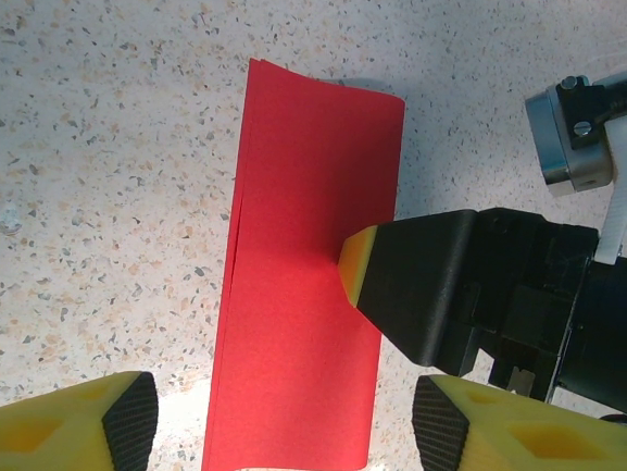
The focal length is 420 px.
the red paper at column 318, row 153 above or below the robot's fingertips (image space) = Above
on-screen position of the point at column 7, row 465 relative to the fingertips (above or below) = Below
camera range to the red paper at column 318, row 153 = 0.217 m
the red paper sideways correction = Right by 0.016 m
